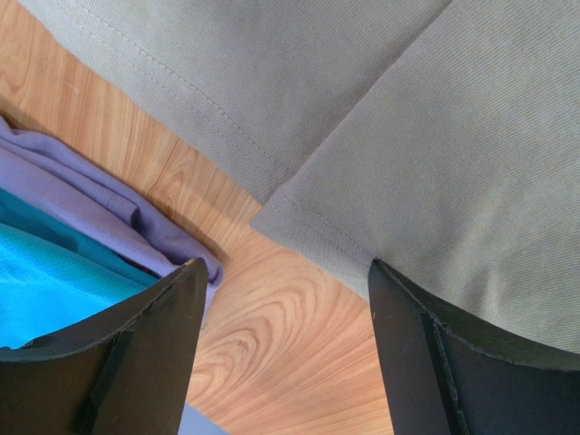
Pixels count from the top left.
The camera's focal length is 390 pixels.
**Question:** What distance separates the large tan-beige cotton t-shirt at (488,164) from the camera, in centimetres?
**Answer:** 11 centimetres

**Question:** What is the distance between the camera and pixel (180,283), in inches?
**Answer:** 4 inches

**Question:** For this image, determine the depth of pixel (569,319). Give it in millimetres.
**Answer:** 129 millimetres

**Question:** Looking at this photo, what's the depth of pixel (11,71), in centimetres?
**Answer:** 17 centimetres

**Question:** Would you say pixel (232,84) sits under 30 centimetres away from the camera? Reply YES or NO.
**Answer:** YES

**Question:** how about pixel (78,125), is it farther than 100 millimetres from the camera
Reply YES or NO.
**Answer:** YES

